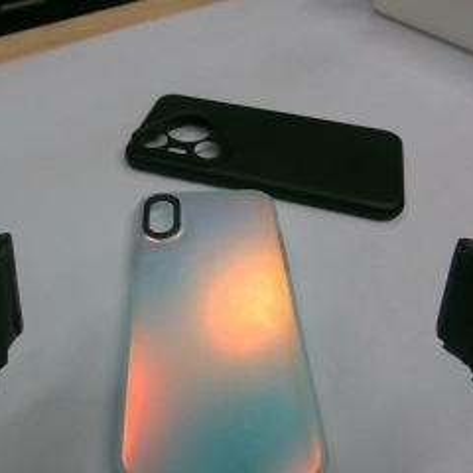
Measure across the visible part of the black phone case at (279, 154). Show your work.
Real size ≈ 16.0 cm
Edges: (141, 127), (403, 179)
Size in pixels = sqrt((403 - 141)^2 + (179 - 127)^2) = 267 px
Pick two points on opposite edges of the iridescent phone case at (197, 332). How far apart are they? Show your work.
Real size ≈ 7.2 cm
Edges: (129, 332), (298, 332)
Size in pixels = 298 - 129 = 169 px
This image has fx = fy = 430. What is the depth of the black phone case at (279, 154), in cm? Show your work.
Distance = focal length * real size / size in pixels = 430 * 16.0 / 267 = 25.8 cm
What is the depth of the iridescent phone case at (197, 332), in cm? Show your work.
Distance = focal length * real size / size in pixels = 430 * 7.2 / 169 = 18.3 cm
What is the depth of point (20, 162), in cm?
26.8
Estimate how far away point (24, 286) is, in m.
0.207
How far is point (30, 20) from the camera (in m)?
1.872
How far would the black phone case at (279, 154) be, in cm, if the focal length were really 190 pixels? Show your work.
Distance = focal length * real size / size in pixels = 190 * 16.0 / 267 = 11.4 cm
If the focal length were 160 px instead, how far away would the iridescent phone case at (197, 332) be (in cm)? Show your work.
Distance = focal length * real size / size in pixels = 160 * 7.2 / 169 = 6.8 cm
